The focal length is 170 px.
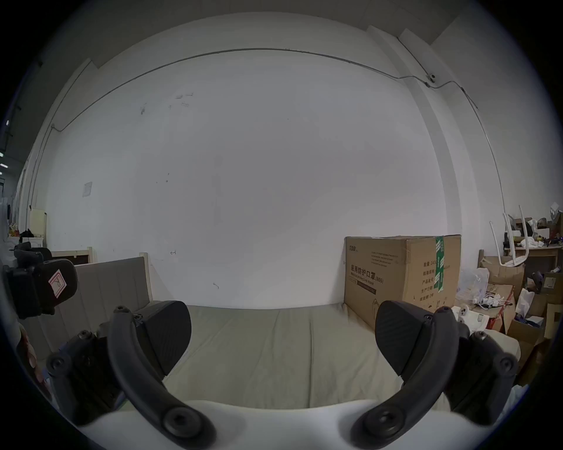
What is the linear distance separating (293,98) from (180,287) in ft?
5.823

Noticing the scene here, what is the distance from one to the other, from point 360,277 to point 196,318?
40.98 inches

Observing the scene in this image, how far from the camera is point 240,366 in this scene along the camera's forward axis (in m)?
0.481

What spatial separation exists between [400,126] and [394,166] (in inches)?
21.20

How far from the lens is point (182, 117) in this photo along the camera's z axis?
109.4 centimetres

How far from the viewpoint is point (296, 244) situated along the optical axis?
1120mm

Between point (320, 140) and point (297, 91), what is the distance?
0.560 meters

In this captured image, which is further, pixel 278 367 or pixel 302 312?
pixel 302 312

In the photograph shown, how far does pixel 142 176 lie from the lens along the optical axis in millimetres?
1037

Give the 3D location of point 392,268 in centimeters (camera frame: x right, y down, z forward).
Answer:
(50.2, 19.6, 63.2)

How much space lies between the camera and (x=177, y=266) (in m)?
1.039

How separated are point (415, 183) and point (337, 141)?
85.8 cm

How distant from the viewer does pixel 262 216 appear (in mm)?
1111

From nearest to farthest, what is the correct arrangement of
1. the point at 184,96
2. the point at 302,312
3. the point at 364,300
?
1. the point at 364,300
2. the point at 302,312
3. the point at 184,96

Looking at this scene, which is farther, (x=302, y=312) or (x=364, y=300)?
(x=302, y=312)

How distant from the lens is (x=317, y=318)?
90.3 centimetres

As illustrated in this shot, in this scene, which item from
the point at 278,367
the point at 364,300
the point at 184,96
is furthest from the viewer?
the point at 184,96

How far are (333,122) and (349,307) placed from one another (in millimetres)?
1439

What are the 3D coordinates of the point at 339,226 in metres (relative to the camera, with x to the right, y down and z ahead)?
(0.414, 0.005, 1.149)

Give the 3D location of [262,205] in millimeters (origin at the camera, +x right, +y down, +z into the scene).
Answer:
(-127, -132, 1115)

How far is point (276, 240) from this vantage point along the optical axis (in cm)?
111.1

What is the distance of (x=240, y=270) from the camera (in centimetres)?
107.9
